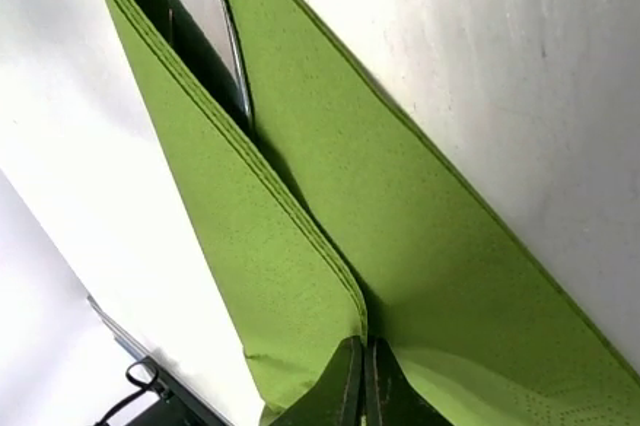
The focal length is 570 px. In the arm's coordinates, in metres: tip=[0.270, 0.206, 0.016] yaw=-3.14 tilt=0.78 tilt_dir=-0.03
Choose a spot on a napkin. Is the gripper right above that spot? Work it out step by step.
Napkin: pixel (484, 277)
Going straight down, the gripper lands at: (389, 319)
Gap right in the picture ≈ 0.023 m
Gap up in the picture ≈ 0.035 m
Picture right, in the arm's axes = (cos(yaw), sin(yaw)) = (cos(-3.14), sin(-3.14)) = (-1.000, -0.002)
Picture up, in the arm's axes = (-sin(yaw), cos(yaw)) = (0.002, -1.000)
Move = gap right * picture right + gap up * picture up = 0.023 * (-1.000, -0.002) + 0.035 * (0.002, -1.000) = (-0.023, -0.035) m
Goal = tip + move = (0.270, 0.206) + (-0.023, -0.035) = (0.247, 0.171) m
Distance to move = sqrt((-0.023)^2 + (-0.035)^2) = 0.042 m
Lined up (within 0.02 m)? 0.042 >= 0.02, so no
